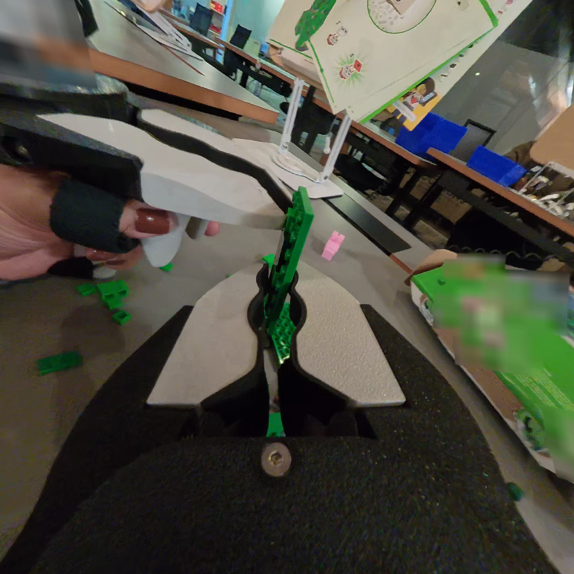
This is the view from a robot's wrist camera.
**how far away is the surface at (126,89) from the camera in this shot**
13.0 centimeters

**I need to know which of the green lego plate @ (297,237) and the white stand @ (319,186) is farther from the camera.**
the white stand

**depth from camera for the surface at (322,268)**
31.5 centimeters

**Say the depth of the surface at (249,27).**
444.8 centimeters

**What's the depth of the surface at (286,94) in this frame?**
209.4 centimeters

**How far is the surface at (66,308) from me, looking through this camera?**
15.8 centimeters

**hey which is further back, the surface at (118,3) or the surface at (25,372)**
the surface at (118,3)

